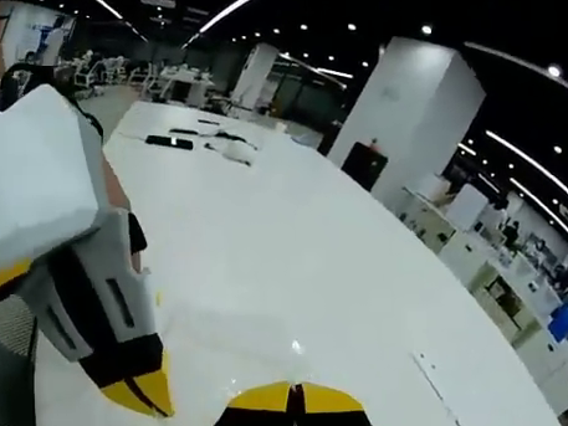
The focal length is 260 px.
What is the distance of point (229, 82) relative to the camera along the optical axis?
557.0 centimetres

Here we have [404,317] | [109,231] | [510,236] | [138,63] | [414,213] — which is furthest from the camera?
[138,63]

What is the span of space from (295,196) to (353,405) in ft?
2.477

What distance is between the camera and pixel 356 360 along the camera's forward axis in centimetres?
34.7

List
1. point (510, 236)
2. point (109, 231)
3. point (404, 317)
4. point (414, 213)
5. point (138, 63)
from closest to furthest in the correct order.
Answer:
point (109, 231), point (404, 317), point (414, 213), point (510, 236), point (138, 63)

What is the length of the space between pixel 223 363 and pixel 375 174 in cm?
251.2

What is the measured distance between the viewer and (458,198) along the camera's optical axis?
199.8 cm

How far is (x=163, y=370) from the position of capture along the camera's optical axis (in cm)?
12.2

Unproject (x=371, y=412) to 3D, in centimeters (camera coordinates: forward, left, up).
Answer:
(26.8, -12.0, -27.1)

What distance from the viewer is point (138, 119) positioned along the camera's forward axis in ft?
3.041

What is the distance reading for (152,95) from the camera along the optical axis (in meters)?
4.363

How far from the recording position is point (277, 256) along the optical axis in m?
0.510

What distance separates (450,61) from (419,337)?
9.023ft

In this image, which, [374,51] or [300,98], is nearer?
[374,51]

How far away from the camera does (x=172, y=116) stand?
1150mm

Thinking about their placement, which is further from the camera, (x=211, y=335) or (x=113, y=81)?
(x=113, y=81)

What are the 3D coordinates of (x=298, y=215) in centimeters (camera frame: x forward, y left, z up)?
(71.6, -4.1, -0.7)

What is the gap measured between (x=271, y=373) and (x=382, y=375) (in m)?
0.191

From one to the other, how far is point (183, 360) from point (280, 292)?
0.208 metres

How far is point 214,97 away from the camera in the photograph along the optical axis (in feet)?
16.571

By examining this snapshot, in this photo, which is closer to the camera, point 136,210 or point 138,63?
point 136,210

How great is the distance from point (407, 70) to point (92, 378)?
312.9 cm

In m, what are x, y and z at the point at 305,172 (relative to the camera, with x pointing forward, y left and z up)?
(1.121, -0.090, 0.178)
